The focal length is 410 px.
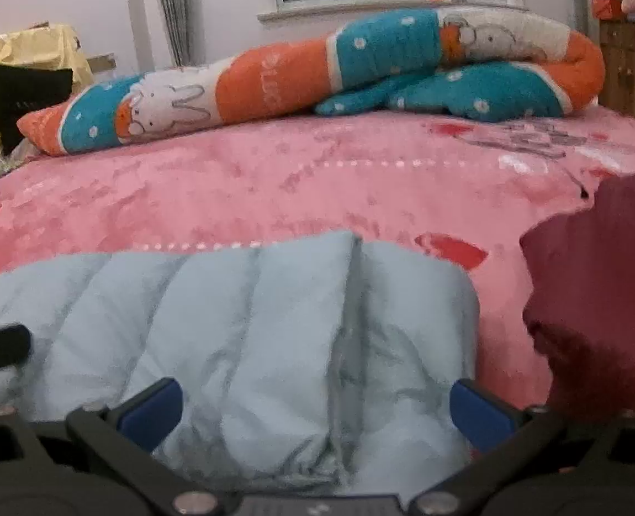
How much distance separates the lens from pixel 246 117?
0.771m

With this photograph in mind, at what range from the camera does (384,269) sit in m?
0.179

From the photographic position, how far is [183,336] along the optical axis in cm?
16.2

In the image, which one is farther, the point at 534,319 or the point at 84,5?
the point at 84,5

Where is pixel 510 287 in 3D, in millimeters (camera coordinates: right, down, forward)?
(122, 17, 240)

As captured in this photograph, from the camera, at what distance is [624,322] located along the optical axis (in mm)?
101

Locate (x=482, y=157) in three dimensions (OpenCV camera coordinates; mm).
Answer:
(190, -119, 440)

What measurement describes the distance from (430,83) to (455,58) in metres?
0.076

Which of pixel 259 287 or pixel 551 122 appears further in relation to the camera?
pixel 551 122

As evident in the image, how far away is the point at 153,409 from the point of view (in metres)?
0.100

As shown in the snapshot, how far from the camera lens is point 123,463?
2.39 inches

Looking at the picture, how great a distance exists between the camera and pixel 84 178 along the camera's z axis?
0.627m

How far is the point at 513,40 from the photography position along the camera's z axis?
2.022 feet

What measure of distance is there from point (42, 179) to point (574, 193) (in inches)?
36.03

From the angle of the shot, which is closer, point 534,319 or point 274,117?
point 534,319

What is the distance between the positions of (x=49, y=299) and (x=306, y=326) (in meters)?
0.150

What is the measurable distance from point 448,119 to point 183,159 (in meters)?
0.419

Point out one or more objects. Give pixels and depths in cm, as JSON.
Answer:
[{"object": "pink bedspread", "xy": [265, 184], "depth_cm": 44.7}]
